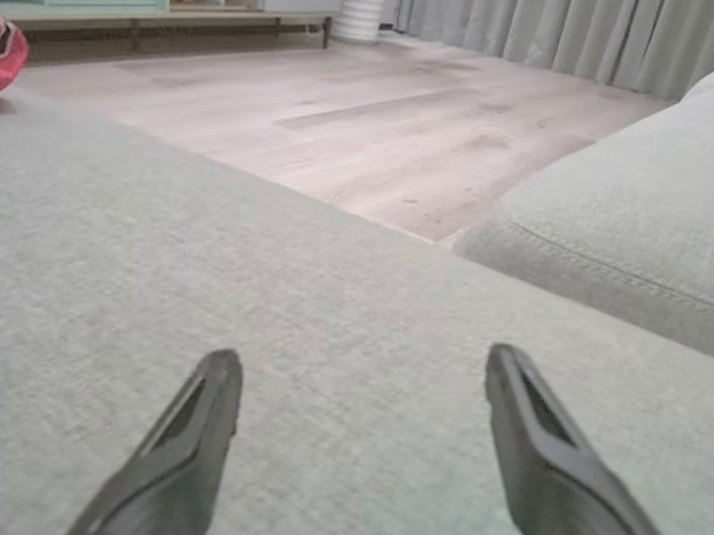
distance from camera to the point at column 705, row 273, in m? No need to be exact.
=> Approximately 0.37 meters.
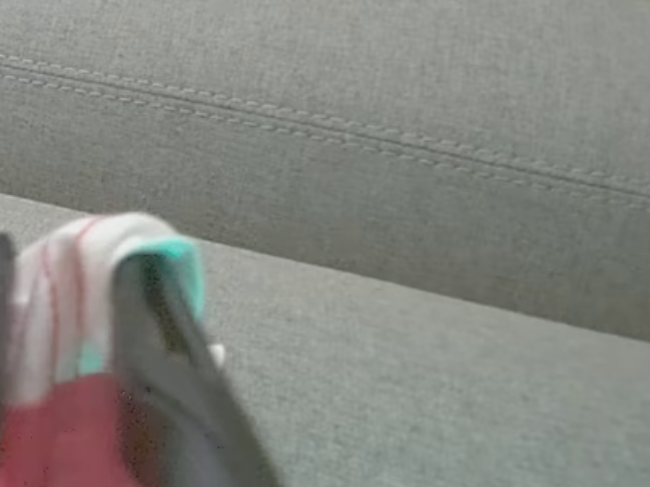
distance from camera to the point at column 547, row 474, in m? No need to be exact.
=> Approximately 0.19 meters.
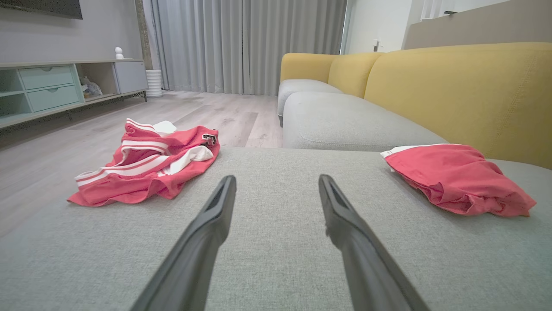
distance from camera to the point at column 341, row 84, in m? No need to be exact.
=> Approximately 2.12 meters.
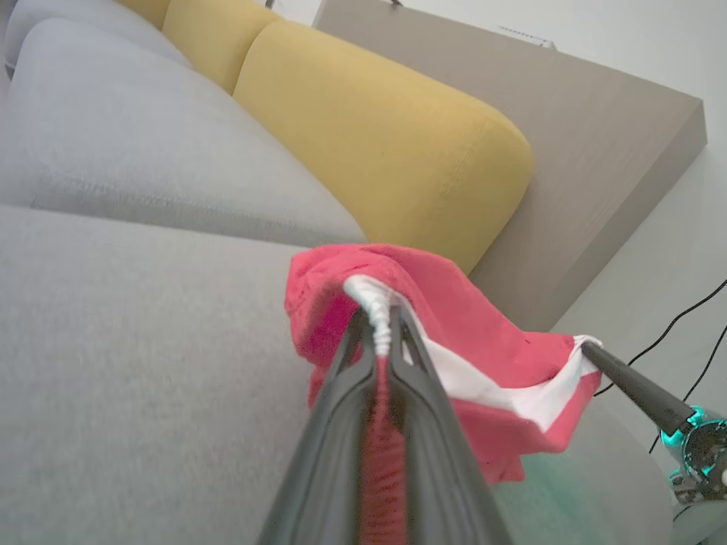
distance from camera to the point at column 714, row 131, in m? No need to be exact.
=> Approximately 0.85 meters.
